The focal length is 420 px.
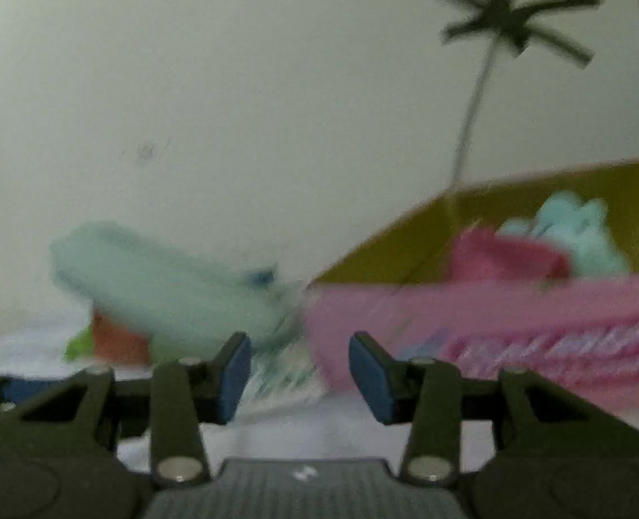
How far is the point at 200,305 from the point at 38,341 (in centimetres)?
43.6

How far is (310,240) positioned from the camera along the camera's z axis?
525mm

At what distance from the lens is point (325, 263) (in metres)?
0.532

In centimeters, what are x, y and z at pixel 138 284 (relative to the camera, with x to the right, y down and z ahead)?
(-13.5, 1.9, 29.5)

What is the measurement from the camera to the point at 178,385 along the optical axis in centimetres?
8.4

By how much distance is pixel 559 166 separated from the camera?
44.7cm

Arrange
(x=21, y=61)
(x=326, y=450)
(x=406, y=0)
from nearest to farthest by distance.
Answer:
1. (x=326, y=450)
2. (x=406, y=0)
3. (x=21, y=61)

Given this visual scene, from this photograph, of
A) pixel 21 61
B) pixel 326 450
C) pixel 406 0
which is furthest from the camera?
pixel 21 61

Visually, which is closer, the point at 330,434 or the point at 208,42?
the point at 330,434

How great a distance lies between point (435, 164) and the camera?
473mm

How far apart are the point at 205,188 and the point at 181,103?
11.5 cm

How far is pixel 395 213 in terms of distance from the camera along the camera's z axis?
19.66 inches

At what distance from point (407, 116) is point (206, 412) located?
17.27 inches

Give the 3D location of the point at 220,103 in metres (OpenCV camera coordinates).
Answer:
(-0.121, -0.192, 0.485)

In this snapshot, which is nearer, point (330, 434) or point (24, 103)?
point (330, 434)

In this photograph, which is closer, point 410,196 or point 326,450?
point 326,450

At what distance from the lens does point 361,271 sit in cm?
33.6

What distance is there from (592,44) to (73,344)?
2.402ft

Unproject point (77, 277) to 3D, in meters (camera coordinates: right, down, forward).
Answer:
(-0.188, 0.015, 0.290)

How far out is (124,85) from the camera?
490mm

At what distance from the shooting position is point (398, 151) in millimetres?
475

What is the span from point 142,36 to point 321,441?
0.518 meters

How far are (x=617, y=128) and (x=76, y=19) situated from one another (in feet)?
2.449
